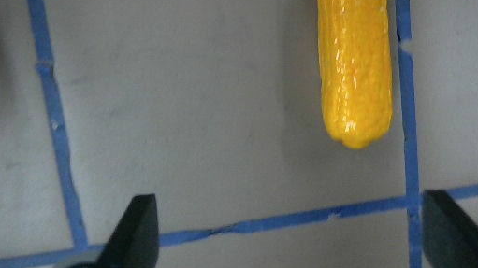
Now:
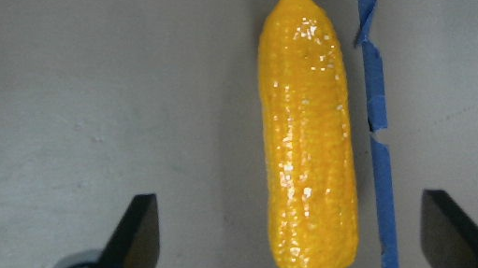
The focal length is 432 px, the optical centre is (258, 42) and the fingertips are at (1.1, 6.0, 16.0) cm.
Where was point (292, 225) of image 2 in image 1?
[344, 98]
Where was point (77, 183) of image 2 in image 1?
[175, 75]
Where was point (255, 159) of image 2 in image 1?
[309, 61]
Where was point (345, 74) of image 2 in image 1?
out of view
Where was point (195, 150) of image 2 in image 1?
[265, 53]
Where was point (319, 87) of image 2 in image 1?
out of view
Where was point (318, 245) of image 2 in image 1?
[364, 113]
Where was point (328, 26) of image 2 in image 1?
out of view
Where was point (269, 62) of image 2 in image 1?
out of view
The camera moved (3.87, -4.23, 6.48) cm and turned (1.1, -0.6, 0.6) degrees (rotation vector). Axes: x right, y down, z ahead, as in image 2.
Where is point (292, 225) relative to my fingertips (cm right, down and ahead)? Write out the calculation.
In image 1: (344, 98)
Lens distortion: small
Corrected for the turn = (344, 98) rotated by (-1.1, 0.6, -0.6) degrees = (350, 106)
Disparity in y = 106 − 225 = -119 px
Pixels from centre = 106 − 42 = 64 px
Depth = (focal length × move down − pixels from centre × move ahead) ÷ disparity = (432 × (-4.23) − 64 × 6.48) ÷ (-119) = (-1827.36 − 414.72) ÷ (-119) = -2242.08 ÷ (-119) = 18.8 cm
Right of the camera = (x − centre x) × depth ÷ focal length = (292 − 258) × 18.8 ÷ 432 = 1.5 cm
Down from the camera = (y − centre y) × depth ÷ focal length = (225 − 42) × 18.8 ÷ 432 = 8.0 cm
Offset = (right, down, depth) − fingertips = (1.5, 8.0, 18.8) − (1.1, 6.0, 16.0) = (0.4, 2.0, 2.8) cm
Would the fingertips close on that exact spot? no
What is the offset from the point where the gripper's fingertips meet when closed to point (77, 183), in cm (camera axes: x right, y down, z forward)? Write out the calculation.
In image 1: (175, 75)
Lens distortion: small
Corrected for the turn = (175, 75) rotated by (-1.1, 0.6, -0.6) degrees = (180, 84)
Disparity in x = 180 − 77 = 103 px
Pixels from centre = 180 − 258 = -78 px
Depth = (focal length × move right − pixels from centre × move ahead) ÷ disparity = (432 × 3.87 − (-78) × 6.48) ÷ 103 = (1671.84 − (-505.44)) ÷ 103 = 2177.28 ÷ 103 = 21.1 cm
Right of the camera = (x − centre x) × depth ÷ focal length = (77 − 258) × 21.1 ÷ 432 = -8.8 cm
Down from the camera = (y − centre y) × depth ÷ focal length = (183 − 42) × 21.1 ÷ 432 = 6.9 cm
Offset = (right, down, depth) − fingertips = (-8.8, 6.9, 21.1) − (1.1, 6.0, 16.0) = (-9.9, 0.9, 5.1) cm
Would the fingertips close on that exact spot? no
